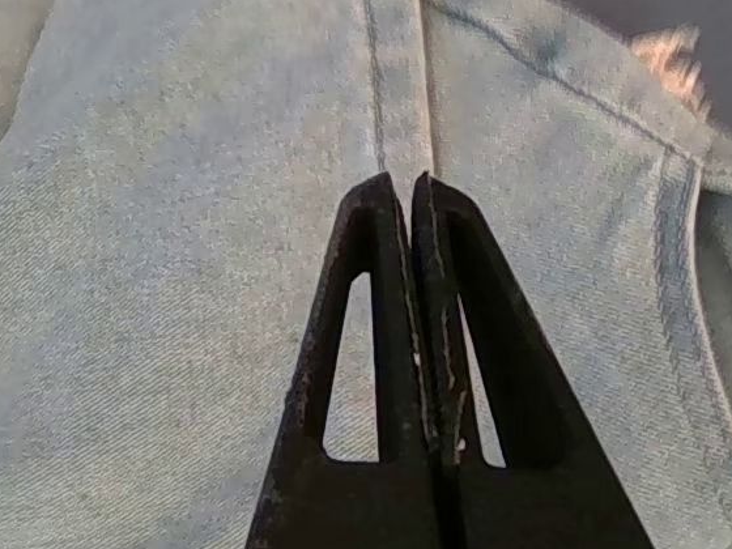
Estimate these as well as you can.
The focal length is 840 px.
The camera sees the denim garment at (76,336) at a depth of 9.5 inches.
The z-distance from the camera to pixel (22,284) is 9.7 inches.
Along the camera's viewing axis, pixel (1,515) is 9.2 inches out.
The real-world distance between the denim garment at (76,336) and pixel (1,515) is approximately 2.1 inches.
